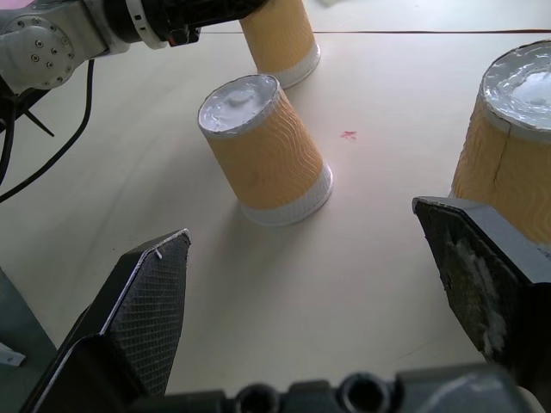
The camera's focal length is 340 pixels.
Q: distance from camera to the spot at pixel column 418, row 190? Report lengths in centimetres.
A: That's 22.4 cm.
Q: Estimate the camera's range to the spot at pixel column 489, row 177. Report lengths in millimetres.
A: 146 mm or so.
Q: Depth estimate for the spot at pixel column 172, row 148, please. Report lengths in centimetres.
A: Estimated at 33.3 cm.
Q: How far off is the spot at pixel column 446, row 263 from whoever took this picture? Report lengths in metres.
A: I'd estimate 0.084 m.
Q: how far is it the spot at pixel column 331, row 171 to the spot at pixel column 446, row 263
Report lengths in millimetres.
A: Around 176 mm, point to point.
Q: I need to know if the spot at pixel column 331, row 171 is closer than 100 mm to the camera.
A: No.
